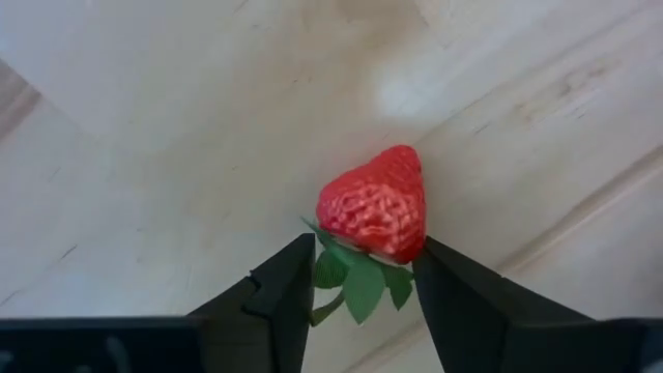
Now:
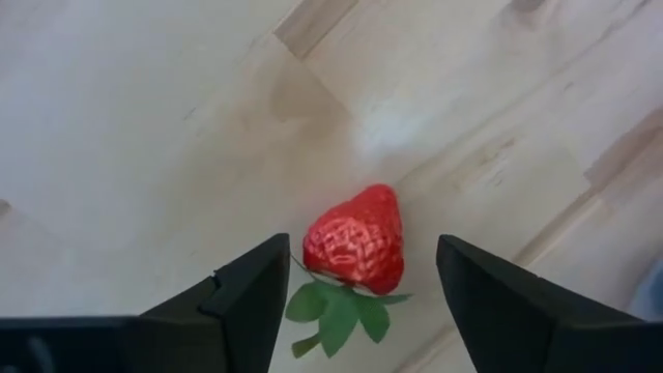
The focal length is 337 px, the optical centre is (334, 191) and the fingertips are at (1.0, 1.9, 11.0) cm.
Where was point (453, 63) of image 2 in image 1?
out of view
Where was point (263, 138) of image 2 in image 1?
[324, 42]
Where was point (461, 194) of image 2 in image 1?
[531, 130]
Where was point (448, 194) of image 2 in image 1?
[517, 128]
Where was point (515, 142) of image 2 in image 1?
[605, 72]
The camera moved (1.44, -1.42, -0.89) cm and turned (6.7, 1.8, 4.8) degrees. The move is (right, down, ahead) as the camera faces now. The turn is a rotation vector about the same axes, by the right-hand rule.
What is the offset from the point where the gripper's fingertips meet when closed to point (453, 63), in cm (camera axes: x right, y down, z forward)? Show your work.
In image 1: out of view, so can't triangulate
Estimated depth: about 11.2 cm
Right of the camera = (x - centre x) * depth / focal length = (453 - 334) * 11.2 / 337 = 4.0 cm
Down from the camera = (y - centre y) * depth / focal length = (63 - 191) * 11.2 / 337 = -4.3 cm
From the fingertips = (right, down, depth) - fingertips = (4.0, -4.3, 11.2) - (1.0, 1.9, 11.0) = (3.0, -6.2, 0.2) cm
Between the fingers? no
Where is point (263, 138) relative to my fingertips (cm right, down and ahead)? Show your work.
In image 1: (324, 42)
Lens distortion: small
With the camera's turn undone = (324, 42) rotated by (-6.7, -1.8, -4.8) degrees = (304, 88)
Parallax in y = 88 - 138 = -50 px
Pixels from centre = 88 - 191 = -103 px
Depth = (focal length * move down - pixels from centre * move ahead) / parallax = (337 * (-1.42) - (-103) * (-0.89)) / (-50) = (-478.54 - 91.67) / (-50) = -570.21 / (-50) = 11.4 cm
Right of the camera = (x - centre x) * depth / focal length = (263 - 334) * 11.4 / 337 = -2.4 cm
Down from the camera = (y - centre y) * depth / focal length = (138 - 191) * 11.4 / 337 = -1.8 cm
From the fingertips = (right, down, depth) - fingertips = (-2.4, -1.8, 11.4) - (1.0, 1.9, 11.0) = (-3.4, -3.7, 0.4) cm
Between the fingers? no
